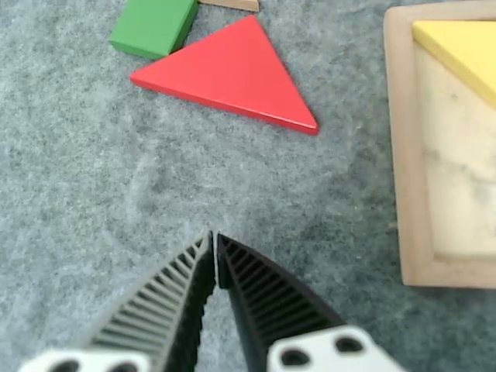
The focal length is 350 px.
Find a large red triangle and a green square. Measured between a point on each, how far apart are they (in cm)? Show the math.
Large red triangle: at (231, 71), depth ≈ 16.1 cm
Green square: at (152, 27), depth ≈ 16.7 cm
Offset across the image ≈ 4.4 cm
Depth offset = 16.7 − 16.1 = 0.6 cm
Total distance = √(offset across the image² + depth offset²) = √(4.4² + 0.6²) = 4.4 cm
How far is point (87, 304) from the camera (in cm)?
15.1
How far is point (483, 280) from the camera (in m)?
0.125
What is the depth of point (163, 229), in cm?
15.3
